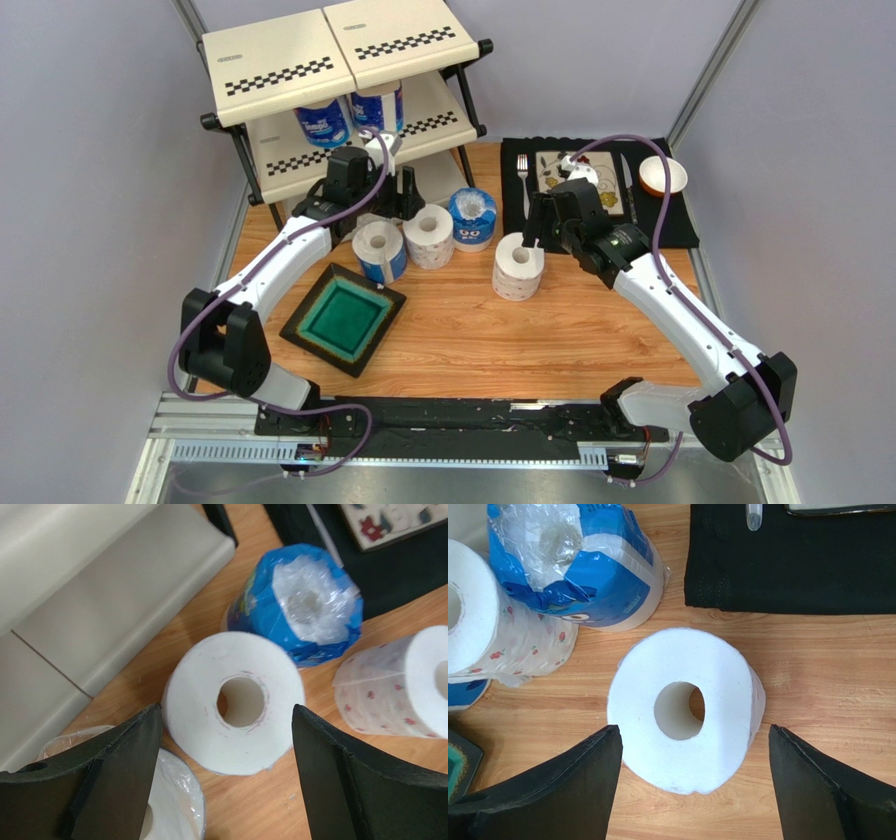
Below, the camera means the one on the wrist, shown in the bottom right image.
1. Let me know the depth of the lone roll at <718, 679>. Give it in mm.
~227 millimeters.
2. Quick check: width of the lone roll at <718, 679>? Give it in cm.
~10.5 centimeters.
